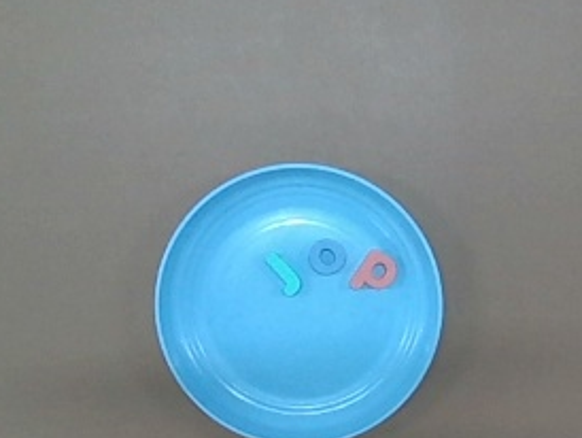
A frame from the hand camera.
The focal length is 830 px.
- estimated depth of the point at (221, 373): 58.0 centimetres
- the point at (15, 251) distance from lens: 59.5 centimetres
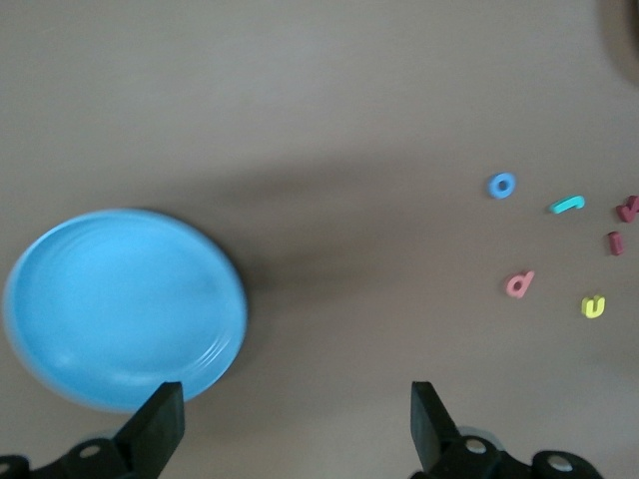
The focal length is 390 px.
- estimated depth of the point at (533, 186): 39.5 centimetres
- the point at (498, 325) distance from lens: 43.8 centimetres
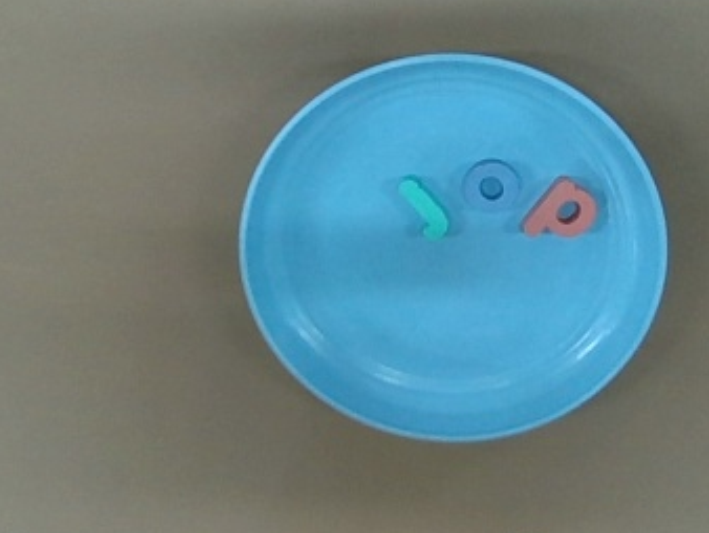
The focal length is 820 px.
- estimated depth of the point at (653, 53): 35.4 centimetres
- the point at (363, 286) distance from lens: 40.5 centimetres
